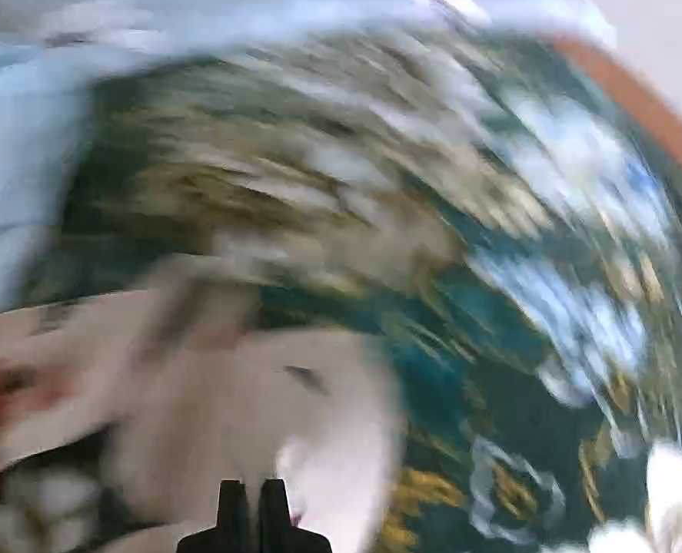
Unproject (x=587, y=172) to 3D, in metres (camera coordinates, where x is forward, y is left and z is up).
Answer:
(0.399, -0.236, 0.108)

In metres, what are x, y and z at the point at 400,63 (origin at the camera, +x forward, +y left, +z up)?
(0.485, -0.074, 0.237)

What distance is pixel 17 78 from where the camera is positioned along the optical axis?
0.818ft

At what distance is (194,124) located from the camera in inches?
15.05

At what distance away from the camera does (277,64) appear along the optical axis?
46.3 centimetres

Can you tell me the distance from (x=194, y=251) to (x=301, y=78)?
24.6cm

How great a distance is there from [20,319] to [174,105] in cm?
25.5

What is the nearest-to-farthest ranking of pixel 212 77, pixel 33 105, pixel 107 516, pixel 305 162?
pixel 107 516 → pixel 33 105 → pixel 305 162 → pixel 212 77

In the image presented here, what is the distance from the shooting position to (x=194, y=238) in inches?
11.76

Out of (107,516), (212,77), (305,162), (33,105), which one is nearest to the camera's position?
(107,516)

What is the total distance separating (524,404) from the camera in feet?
0.805

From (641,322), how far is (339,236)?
0.228m

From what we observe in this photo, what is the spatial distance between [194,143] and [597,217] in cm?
33.8

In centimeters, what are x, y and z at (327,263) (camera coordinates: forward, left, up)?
(29.5, 0.8, 0.8)

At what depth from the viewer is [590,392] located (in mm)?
254

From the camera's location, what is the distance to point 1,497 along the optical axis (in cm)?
17.6

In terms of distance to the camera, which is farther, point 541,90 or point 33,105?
point 541,90

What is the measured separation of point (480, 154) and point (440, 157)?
40 millimetres

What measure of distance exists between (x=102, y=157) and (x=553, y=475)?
0.396 meters

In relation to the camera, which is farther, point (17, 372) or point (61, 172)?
point (61, 172)

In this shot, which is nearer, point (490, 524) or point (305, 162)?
point (490, 524)

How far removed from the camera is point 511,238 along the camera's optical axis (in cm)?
32.9

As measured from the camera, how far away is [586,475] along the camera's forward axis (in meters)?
0.222
